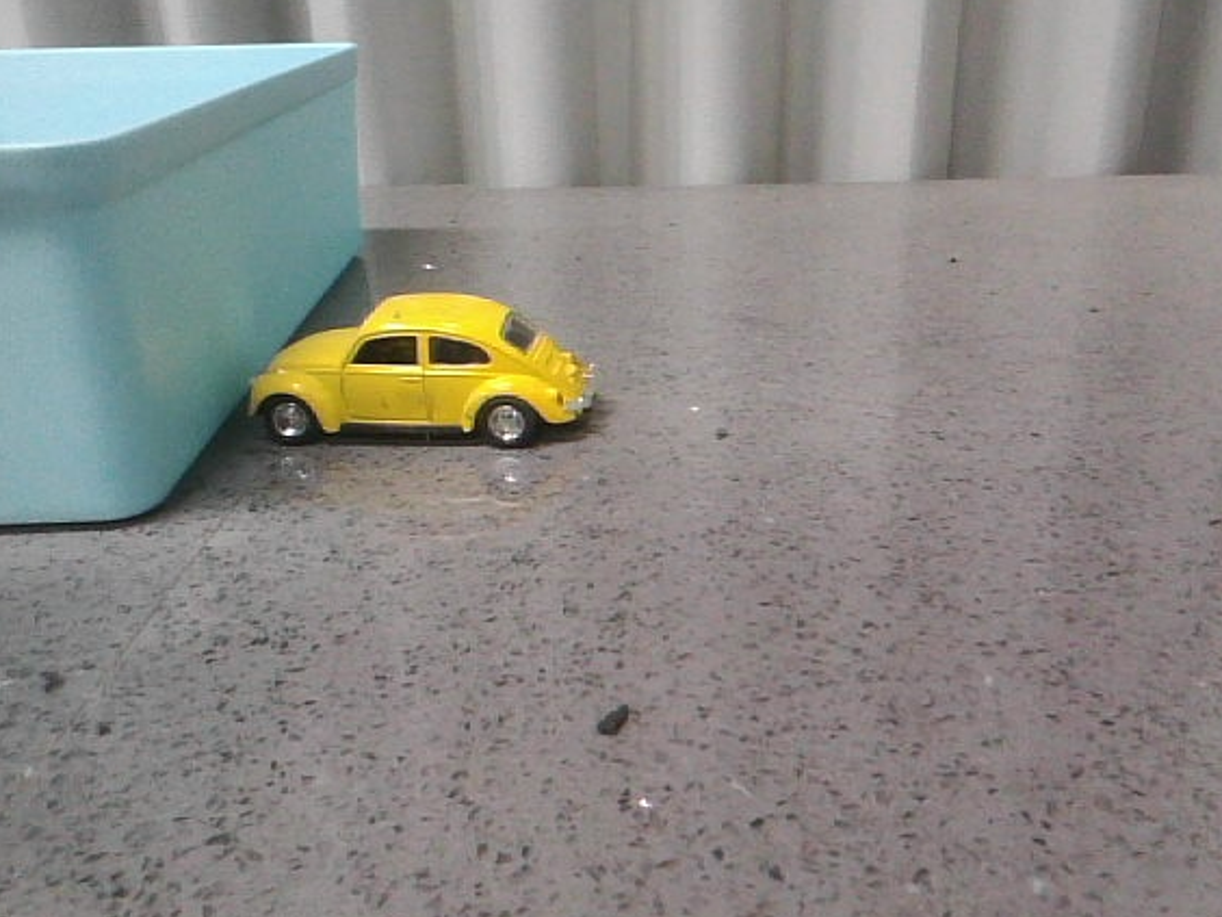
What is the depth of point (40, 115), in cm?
53.0
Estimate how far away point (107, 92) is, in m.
0.528
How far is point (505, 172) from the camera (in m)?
0.734
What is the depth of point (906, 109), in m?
0.704
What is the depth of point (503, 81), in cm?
70.6
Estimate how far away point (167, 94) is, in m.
0.531
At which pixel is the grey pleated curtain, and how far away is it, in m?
(705, 50), 0.690 m
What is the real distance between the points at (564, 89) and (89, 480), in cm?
51.2
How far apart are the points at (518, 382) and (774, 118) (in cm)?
53.0
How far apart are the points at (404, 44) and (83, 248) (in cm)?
52.8
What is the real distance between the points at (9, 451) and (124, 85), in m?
0.326
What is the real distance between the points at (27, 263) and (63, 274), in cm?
0.8
